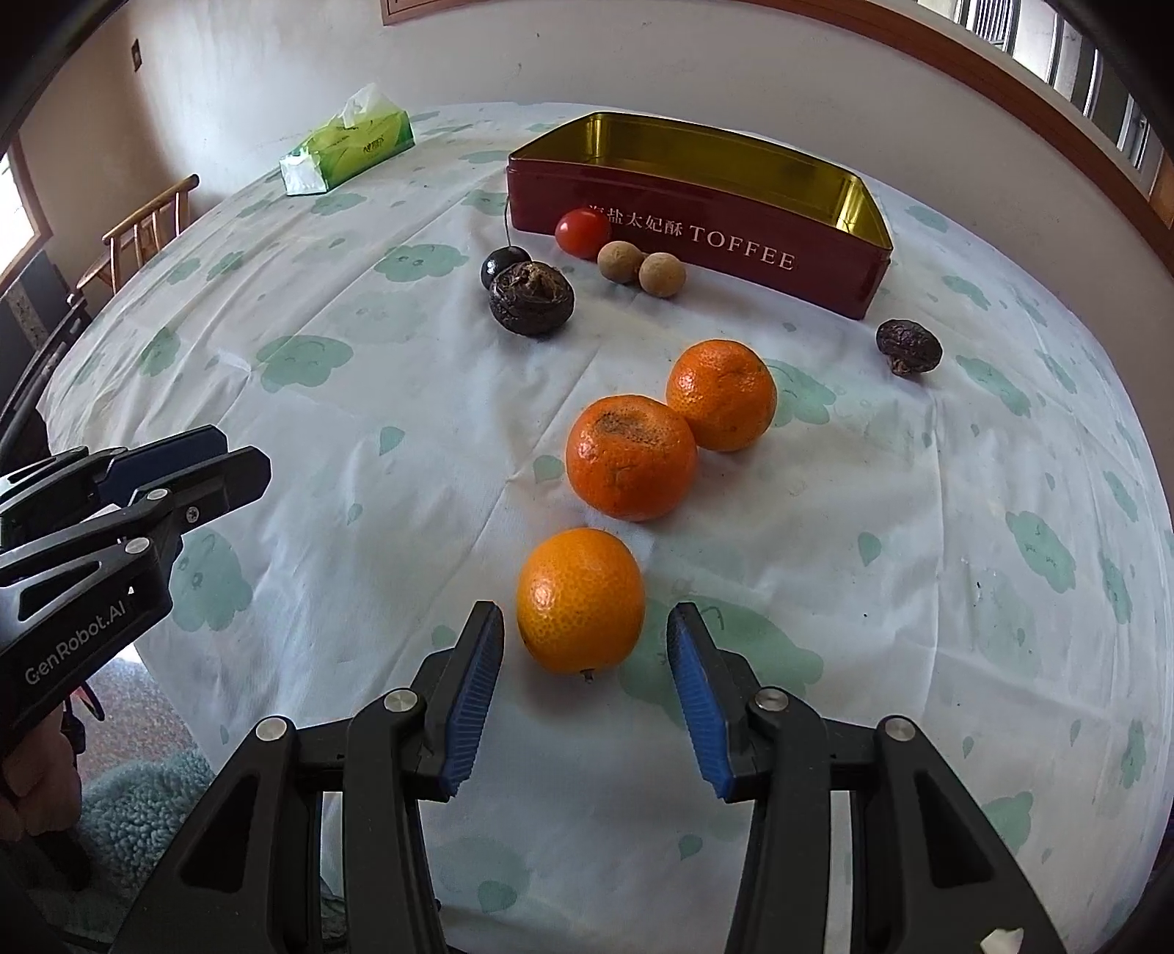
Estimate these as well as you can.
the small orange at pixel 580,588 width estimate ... 3.3 cm
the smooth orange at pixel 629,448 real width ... 4.0 cm
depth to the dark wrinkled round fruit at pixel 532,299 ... 18.1 cm
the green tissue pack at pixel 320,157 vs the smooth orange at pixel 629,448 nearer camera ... The smooth orange
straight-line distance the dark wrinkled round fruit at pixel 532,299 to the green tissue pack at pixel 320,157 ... 37.4 cm
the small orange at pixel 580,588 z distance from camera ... 10.7 cm
